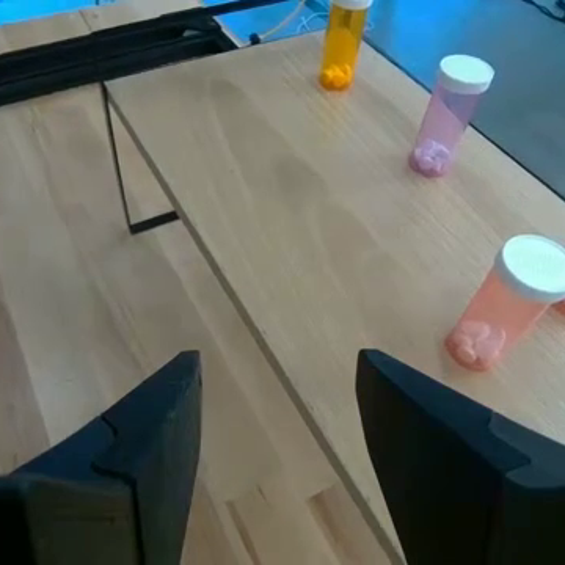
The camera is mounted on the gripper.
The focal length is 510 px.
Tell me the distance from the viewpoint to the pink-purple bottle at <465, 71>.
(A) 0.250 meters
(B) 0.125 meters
A
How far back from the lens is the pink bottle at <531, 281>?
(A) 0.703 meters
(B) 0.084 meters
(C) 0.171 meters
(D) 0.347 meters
C
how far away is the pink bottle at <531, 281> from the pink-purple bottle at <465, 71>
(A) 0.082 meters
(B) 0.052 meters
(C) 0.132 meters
C
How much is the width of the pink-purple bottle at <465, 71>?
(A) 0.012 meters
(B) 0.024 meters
B
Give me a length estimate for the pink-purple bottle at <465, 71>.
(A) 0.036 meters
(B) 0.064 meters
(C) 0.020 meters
B
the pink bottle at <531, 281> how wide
0.023 meters.
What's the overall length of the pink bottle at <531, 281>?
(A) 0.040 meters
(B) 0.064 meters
B
